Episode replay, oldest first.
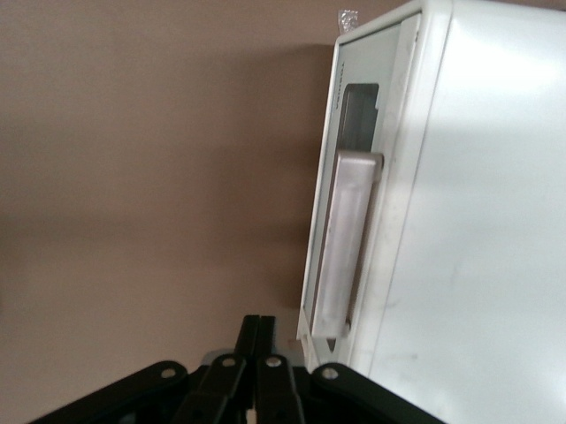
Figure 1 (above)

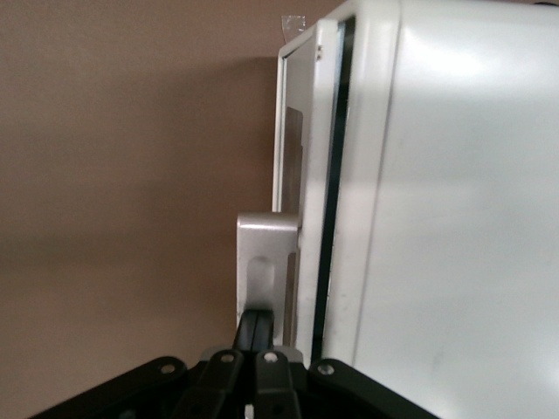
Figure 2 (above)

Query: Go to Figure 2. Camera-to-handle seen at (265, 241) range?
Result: around 14.1 cm
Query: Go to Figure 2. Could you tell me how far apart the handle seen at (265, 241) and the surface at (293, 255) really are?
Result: around 1.3 cm
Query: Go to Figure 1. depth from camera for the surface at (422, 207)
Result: around 19.7 cm
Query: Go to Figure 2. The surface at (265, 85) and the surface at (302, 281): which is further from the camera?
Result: the surface at (265, 85)
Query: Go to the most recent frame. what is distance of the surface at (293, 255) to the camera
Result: around 14.3 cm
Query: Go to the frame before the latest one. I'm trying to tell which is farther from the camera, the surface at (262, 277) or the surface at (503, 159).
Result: the surface at (262, 277)
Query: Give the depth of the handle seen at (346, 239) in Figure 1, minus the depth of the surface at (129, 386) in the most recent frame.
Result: 12.3 cm
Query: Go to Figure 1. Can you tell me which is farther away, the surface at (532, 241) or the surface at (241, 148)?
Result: the surface at (241, 148)
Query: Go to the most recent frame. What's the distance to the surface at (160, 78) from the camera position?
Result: around 28.3 cm
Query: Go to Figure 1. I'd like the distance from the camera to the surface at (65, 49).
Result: around 32.0 cm
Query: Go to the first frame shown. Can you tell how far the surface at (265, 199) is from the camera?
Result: around 40.1 cm
